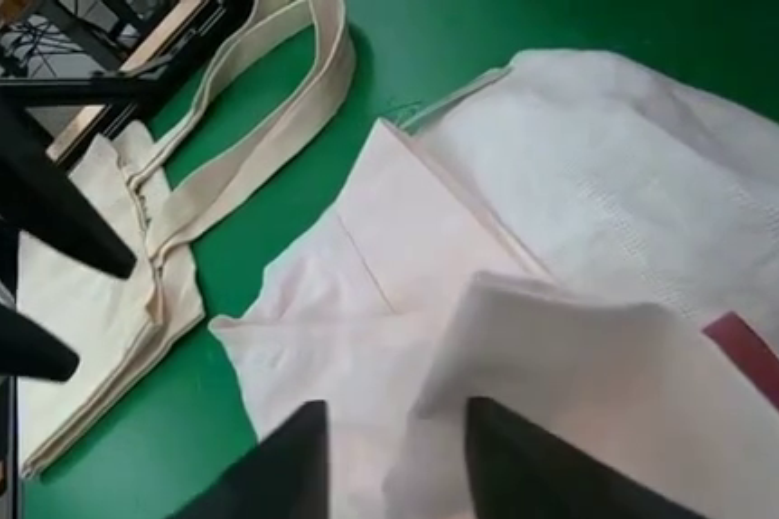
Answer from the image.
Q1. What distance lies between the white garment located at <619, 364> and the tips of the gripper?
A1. around 0.050 m

